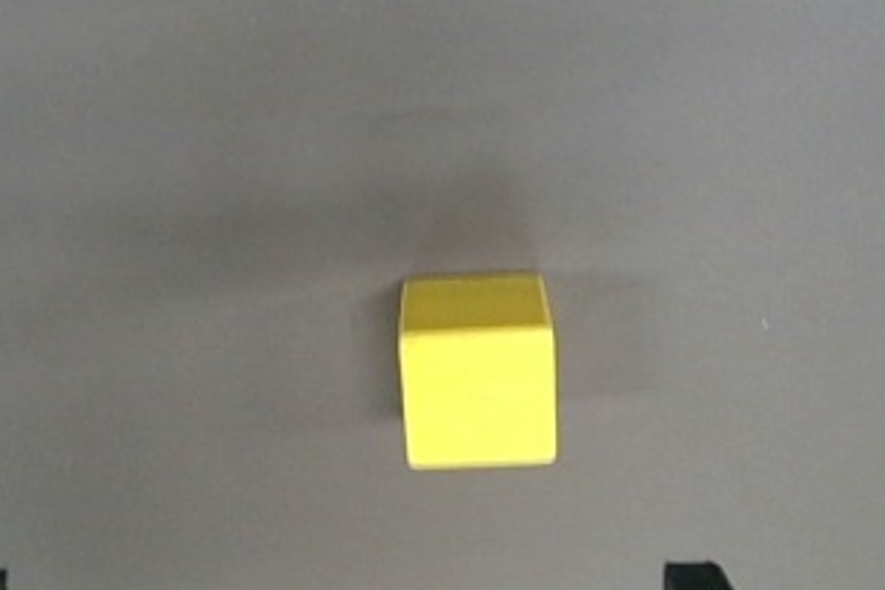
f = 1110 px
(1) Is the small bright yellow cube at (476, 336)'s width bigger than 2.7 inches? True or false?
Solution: False
